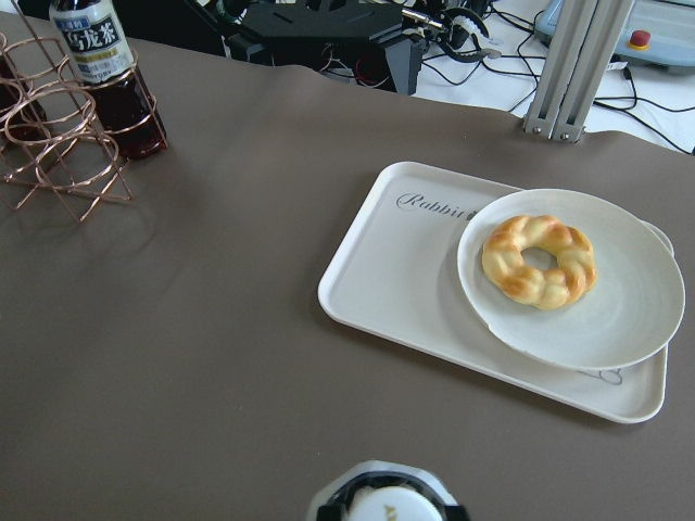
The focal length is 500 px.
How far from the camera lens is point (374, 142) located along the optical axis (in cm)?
62.0

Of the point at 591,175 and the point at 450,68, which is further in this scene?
the point at 450,68

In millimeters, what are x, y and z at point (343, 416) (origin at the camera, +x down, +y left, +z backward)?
(131, 4, -419)

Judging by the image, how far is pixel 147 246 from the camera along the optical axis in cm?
53.8

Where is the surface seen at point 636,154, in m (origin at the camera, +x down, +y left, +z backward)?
(-0.122, -0.336, -0.584)

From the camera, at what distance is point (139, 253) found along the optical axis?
53.3 cm

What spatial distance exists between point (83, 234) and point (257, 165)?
8.23 inches

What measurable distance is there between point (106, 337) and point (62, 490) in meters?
0.135

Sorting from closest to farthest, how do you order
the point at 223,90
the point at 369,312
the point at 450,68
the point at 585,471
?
the point at 585,471, the point at 369,312, the point at 223,90, the point at 450,68

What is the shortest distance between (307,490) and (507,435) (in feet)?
0.538

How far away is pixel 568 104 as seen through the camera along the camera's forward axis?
56.8 cm

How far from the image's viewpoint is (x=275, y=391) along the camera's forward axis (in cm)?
43.4

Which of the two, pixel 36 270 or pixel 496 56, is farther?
pixel 496 56

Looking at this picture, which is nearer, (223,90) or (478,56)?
(223,90)

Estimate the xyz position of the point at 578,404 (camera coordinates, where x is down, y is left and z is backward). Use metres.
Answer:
(0.118, -0.186, -0.407)

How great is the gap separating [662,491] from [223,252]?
0.438m

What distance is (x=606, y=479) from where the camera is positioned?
1.248ft

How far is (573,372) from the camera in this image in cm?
43.1

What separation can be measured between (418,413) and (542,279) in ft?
0.541

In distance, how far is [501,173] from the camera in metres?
0.578

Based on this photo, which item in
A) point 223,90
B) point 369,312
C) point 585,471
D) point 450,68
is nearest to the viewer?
point 585,471

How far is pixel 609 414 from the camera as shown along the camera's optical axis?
1.317ft

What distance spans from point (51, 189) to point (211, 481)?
41.1 centimetres
